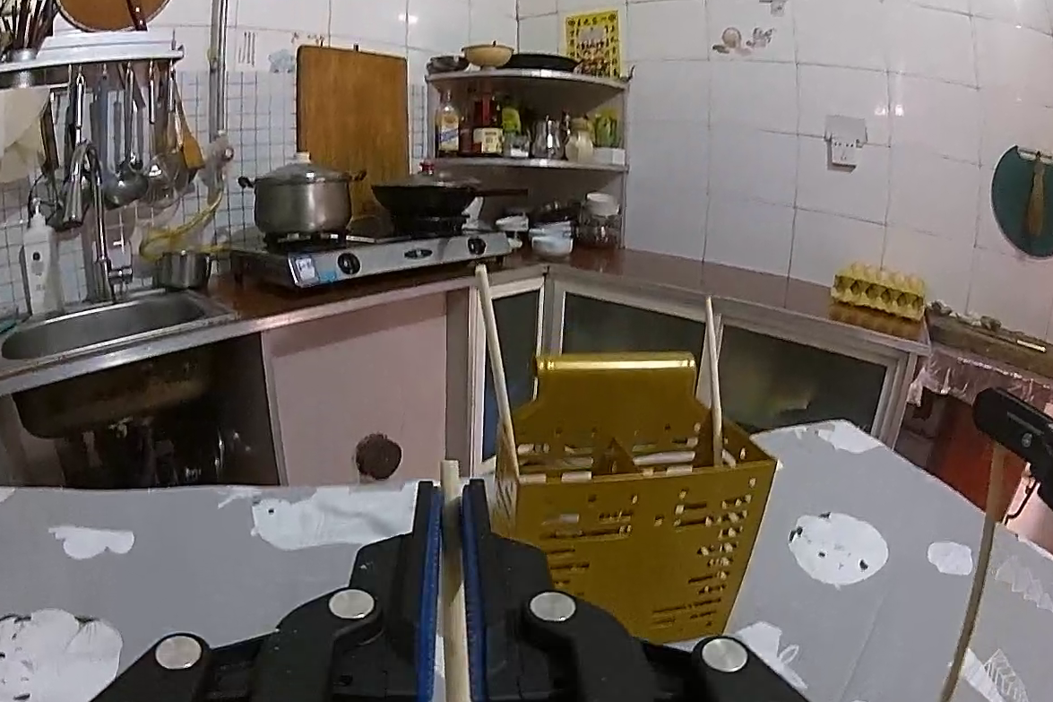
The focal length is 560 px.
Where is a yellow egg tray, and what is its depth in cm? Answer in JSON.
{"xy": [868, 286], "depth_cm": 118.8}
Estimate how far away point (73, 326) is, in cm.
100.4
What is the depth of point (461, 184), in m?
1.491
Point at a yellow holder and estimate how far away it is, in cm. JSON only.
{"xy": [644, 529], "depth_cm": 27.0}
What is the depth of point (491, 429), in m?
1.648
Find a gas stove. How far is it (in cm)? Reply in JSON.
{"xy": [301, 262], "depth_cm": 114.0}
